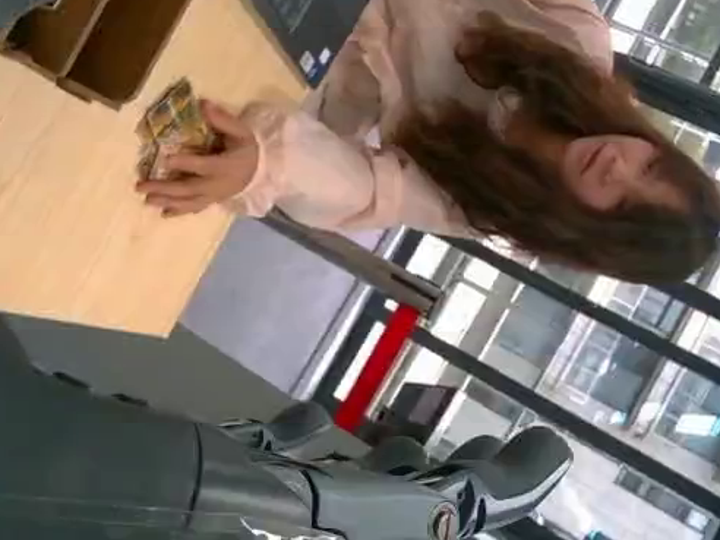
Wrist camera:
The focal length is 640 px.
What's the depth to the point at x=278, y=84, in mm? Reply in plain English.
From the lens, the point at x=278, y=84 is about 697 mm away.
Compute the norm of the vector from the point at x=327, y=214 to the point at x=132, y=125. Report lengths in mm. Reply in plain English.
Straight-line distance, the point at x=327, y=214 to the point at x=132, y=125: 311 mm.
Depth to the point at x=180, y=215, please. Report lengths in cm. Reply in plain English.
The point at x=180, y=215 is at a depth of 65.1 cm.
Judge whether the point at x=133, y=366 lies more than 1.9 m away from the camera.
no
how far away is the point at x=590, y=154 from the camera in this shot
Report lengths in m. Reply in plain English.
The estimated depth of the point at x=590, y=154 from the camera is 0.781 m.
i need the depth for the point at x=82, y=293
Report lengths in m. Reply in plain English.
From the viewpoint of this photo, the point at x=82, y=293 is 0.591 m away.
